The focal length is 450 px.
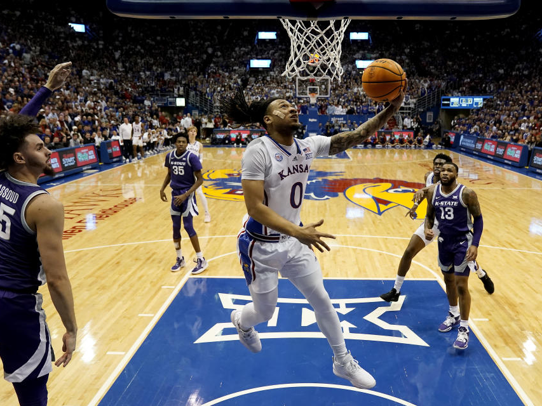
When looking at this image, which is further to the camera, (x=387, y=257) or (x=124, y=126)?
(x=124, y=126)

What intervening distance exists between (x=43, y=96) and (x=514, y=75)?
3359cm

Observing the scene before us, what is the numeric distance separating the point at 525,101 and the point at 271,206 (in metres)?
27.7

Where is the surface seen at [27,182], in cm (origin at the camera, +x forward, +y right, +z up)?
(251, -135, 11)

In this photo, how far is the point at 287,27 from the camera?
16.0 metres

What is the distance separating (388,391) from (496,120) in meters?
25.0

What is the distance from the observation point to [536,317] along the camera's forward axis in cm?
516

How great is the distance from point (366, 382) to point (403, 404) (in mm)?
543

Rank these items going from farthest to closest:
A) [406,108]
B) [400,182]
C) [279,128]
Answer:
[406,108]
[400,182]
[279,128]

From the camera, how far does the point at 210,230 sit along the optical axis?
8.96 metres

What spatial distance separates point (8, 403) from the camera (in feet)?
12.3

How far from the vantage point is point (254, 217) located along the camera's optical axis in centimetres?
290

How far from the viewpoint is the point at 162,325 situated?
197 inches

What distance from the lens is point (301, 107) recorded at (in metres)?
29.4

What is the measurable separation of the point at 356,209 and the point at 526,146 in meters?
10.2

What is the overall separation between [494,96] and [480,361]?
2948cm

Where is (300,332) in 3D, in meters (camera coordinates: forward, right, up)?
(4.85, 0.32, -1.40)

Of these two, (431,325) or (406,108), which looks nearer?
(431,325)

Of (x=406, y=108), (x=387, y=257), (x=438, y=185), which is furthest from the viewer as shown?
(x=406, y=108)

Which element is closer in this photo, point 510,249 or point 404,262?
point 404,262

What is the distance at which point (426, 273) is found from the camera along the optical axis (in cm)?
654

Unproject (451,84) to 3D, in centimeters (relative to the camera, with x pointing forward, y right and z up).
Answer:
(3274, 1335, 877)

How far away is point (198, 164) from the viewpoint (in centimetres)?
649
